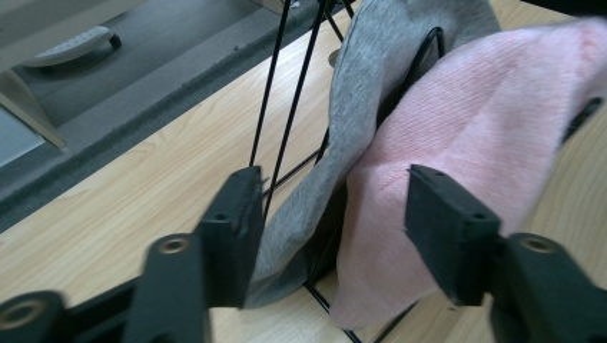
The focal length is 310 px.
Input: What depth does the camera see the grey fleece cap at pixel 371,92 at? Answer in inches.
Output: 4.4 in.
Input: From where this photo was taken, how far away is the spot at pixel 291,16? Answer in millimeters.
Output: 1521 mm.
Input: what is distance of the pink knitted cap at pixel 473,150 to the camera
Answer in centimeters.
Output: 10.9 cm.
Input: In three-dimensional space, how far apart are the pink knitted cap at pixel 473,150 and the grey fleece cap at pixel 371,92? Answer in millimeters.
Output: 41 mm.
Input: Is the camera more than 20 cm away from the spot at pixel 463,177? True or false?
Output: False.
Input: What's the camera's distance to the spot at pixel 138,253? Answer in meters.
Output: 0.281 m.
